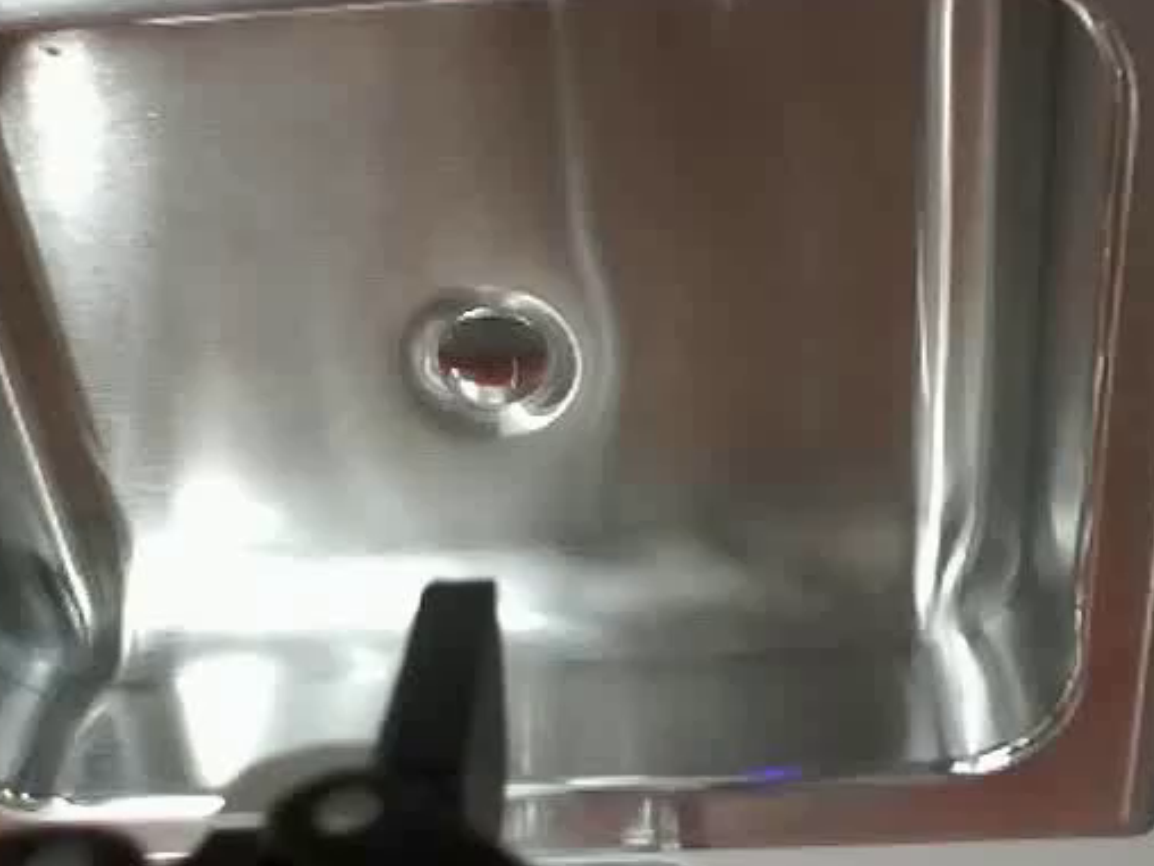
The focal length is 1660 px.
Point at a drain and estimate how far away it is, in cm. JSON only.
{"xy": [494, 355], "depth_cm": 63.6}
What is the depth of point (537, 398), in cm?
64.6
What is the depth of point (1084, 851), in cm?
62.4
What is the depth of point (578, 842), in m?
0.645
